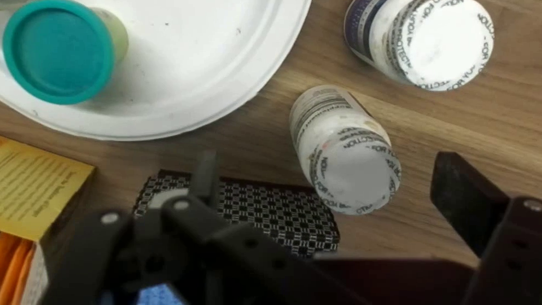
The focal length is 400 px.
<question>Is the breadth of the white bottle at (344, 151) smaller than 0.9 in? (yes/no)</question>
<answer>No.</answer>
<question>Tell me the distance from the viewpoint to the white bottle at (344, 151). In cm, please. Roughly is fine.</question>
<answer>18</answer>
